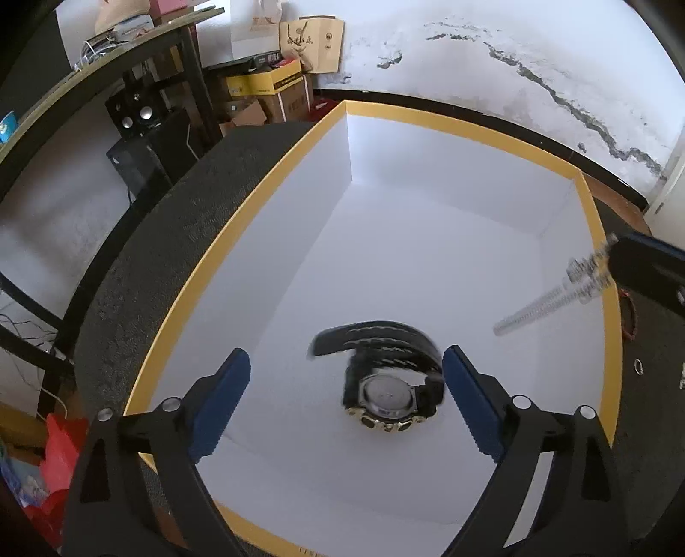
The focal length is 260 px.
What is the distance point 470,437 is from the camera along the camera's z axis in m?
0.159

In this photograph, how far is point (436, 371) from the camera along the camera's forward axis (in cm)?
13.9

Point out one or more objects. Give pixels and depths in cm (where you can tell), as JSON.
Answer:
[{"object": "white box", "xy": [274, 189], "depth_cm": 16.8}, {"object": "watch", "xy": [388, 381]}]

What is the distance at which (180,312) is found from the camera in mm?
117

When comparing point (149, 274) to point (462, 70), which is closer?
point (149, 274)

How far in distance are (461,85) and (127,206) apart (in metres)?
1.785

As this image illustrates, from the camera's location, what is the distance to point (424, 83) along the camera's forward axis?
3.622ft

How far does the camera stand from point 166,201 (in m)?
0.325

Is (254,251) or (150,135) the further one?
(150,135)

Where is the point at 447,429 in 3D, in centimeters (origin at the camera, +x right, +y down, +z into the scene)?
(7.9, 11.7, 16.5)

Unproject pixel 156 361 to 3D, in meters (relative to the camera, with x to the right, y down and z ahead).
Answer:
(-0.096, 0.043, 0.104)

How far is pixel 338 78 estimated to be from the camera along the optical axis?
4.027 feet

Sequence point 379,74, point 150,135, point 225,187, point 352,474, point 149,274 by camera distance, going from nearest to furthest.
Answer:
point 352,474 → point 149,274 → point 225,187 → point 150,135 → point 379,74

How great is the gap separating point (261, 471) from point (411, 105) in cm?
163.9

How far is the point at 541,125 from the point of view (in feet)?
3.204

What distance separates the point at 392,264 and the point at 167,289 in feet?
0.800

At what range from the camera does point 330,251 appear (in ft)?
0.826

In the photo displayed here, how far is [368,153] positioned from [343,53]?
1.386m
